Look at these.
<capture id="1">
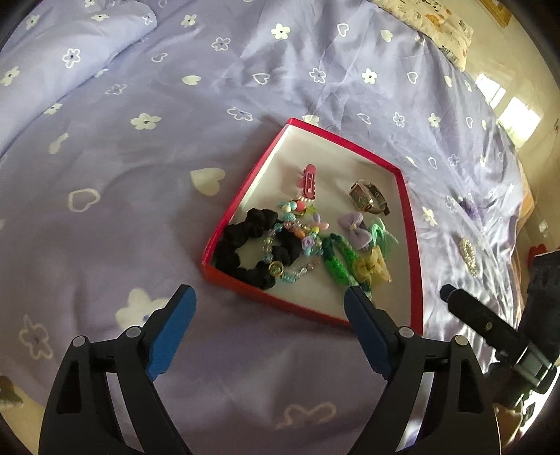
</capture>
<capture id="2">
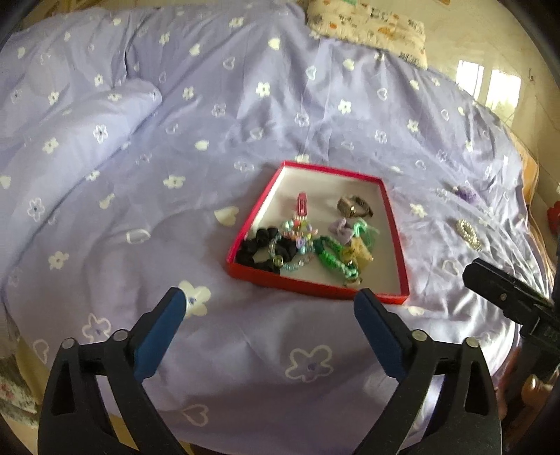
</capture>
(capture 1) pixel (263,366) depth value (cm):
12.1
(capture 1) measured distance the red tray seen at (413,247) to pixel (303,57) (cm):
45.5
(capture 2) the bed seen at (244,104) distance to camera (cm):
52.8
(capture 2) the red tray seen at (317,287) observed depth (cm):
21.5
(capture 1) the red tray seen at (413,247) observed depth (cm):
22.4
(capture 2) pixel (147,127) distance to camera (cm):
52.4
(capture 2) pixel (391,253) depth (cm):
27.3
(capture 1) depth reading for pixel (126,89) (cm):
26.0
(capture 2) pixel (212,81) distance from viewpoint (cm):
51.4
